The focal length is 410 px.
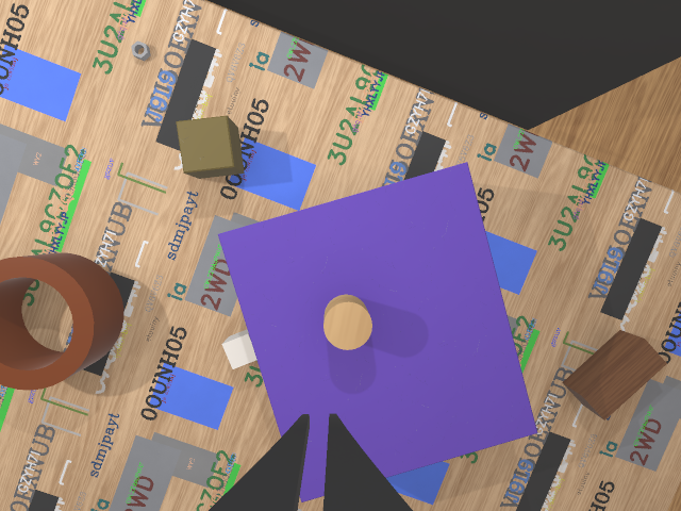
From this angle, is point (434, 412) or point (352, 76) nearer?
point (434, 412)

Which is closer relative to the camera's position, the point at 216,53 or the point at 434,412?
the point at 434,412

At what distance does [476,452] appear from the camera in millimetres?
395

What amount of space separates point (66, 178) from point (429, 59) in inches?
33.12

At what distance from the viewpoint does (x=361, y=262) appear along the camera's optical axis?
287 mm

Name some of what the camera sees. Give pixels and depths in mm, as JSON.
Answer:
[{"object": "cylinder", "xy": [347, 323], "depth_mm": 261}, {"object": "block", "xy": [239, 349], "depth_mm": 356}, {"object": "nut", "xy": [137, 48], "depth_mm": 356}, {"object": "box", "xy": [418, 308], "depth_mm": 290}]

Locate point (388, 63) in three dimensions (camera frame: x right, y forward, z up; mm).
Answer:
(126, 1055, 500)

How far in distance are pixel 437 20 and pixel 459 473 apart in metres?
0.783

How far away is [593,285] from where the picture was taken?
38.6cm

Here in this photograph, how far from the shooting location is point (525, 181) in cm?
37.7

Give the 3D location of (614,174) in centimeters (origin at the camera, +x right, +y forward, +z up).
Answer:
(25.6, 37.9, 7.6)

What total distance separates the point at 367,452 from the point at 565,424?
22.3cm

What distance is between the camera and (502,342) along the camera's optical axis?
294 mm

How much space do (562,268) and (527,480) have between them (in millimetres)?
211

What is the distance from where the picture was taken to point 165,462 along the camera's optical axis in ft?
1.270

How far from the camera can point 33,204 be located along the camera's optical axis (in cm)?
36.6

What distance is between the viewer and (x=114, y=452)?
15.16 inches

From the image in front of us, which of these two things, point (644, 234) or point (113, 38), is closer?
point (113, 38)
